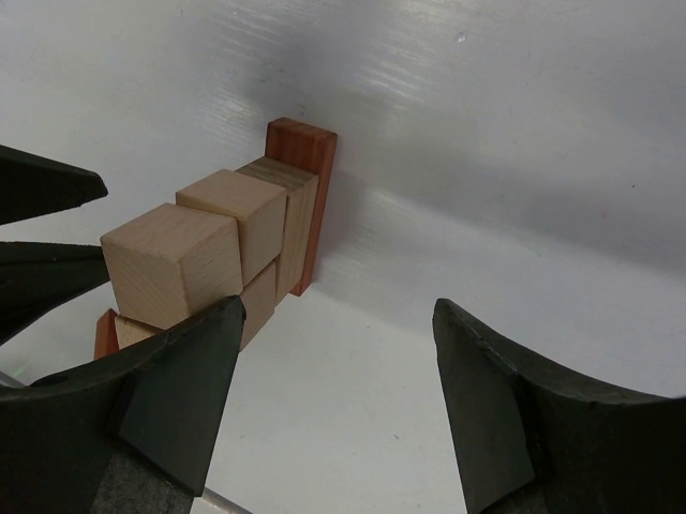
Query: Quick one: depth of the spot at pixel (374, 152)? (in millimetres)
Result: 193
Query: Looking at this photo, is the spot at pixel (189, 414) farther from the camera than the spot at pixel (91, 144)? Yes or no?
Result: no
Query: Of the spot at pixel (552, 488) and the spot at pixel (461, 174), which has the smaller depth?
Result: spot at pixel (552, 488)
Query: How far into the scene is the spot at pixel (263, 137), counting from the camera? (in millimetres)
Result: 209
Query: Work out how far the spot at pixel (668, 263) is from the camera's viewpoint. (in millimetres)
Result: 171
